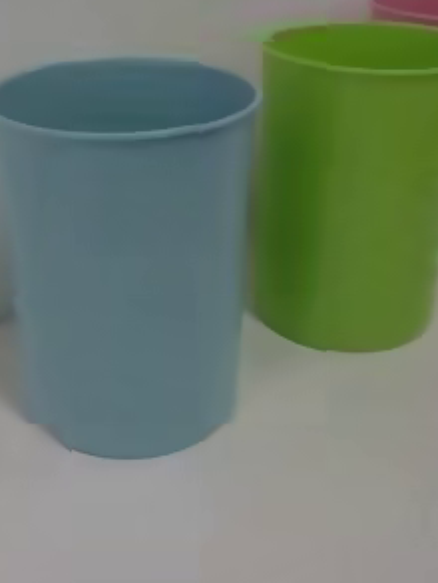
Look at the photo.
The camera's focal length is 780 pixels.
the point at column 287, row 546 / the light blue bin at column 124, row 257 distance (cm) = 18.8
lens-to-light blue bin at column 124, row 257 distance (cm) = 42.9
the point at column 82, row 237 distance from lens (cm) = 42.1
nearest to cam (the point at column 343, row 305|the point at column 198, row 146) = point at column 198, row 146
